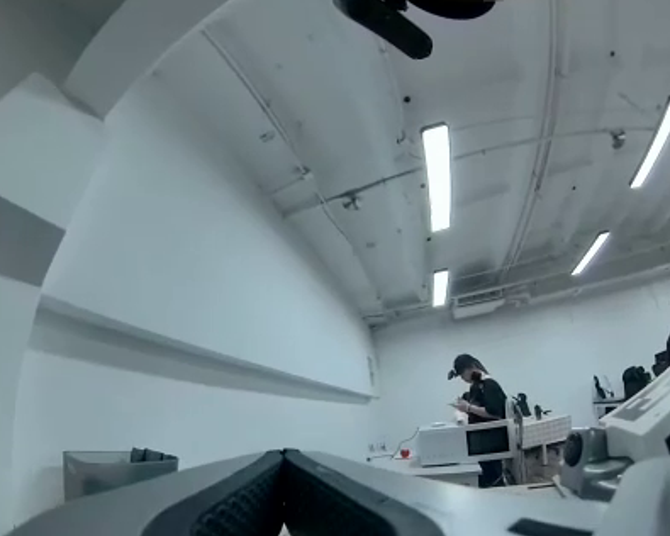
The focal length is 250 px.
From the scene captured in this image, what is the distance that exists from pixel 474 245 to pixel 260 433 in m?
3.919

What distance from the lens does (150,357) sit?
885 mm

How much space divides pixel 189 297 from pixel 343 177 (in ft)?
6.110

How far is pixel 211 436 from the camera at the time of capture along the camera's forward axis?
40.22 inches

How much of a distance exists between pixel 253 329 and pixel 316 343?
101.3cm

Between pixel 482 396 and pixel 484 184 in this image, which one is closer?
pixel 482 396

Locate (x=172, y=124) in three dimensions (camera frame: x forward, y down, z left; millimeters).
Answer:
(1342, -943, 931)

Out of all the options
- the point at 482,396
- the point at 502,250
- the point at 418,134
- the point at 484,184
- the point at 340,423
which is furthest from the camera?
the point at 502,250

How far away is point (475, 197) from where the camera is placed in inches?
125.33

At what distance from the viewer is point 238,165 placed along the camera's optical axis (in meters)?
1.987

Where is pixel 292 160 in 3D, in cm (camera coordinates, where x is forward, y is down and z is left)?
(211.3, -90.0, 32.1)

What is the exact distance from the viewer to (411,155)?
7.378 ft

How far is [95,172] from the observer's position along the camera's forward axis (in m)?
0.766

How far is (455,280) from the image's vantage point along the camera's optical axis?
15.443 feet

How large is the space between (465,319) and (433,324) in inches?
25.61

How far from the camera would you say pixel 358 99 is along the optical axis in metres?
1.951

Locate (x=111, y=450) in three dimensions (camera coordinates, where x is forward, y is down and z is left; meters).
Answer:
(0.547, 0.641, 0.805)

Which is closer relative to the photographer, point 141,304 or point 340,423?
point 141,304

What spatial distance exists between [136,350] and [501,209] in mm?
4149

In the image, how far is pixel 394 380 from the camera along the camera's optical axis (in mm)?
4805

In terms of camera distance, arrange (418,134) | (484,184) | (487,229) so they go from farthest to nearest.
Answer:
(487,229) → (484,184) → (418,134)

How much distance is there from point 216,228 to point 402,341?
462.3cm

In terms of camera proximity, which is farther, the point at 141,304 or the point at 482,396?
the point at 482,396
